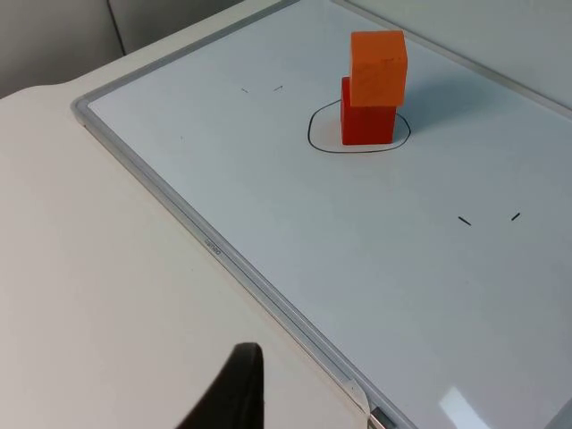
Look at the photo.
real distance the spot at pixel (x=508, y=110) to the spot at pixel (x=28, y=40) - 0.589 metres
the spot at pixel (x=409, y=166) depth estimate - 0.544 metres
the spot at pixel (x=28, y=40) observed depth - 0.703 metres
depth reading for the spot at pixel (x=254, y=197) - 0.531 metres
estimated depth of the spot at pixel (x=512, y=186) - 0.520 metres
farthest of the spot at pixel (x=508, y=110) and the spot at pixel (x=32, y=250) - the spot at pixel (x=508, y=110)
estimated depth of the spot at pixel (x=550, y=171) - 0.531 metres
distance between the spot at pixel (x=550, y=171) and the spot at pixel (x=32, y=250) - 0.494 metres
